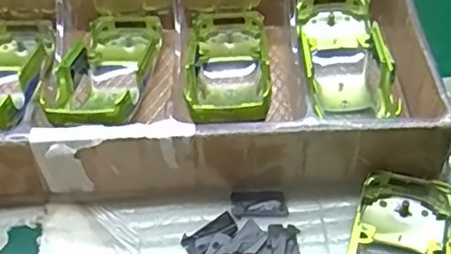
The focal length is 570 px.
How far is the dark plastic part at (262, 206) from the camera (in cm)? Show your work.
Edges: (231, 205), (286, 204)
Actual size ≈ 3.3 cm
Size in pixels = √((286 − 231)² + (205 − 204)²) = 55 px
Distance from the camera = focal length × actual size / size in pixels = 570 × 3.3 / 55 = 34.2 cm
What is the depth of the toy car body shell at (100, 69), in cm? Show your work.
Edges: (48, 121), (157, 16)
Actual size ≈ 10.1 cm
Size in pixels = √((157 − 48)² + (121 − 16)²) = 151 px
Distance from the camera = focal length × actual size / size in pixels = 570 × 10.1 / 151 = 38.1 cm
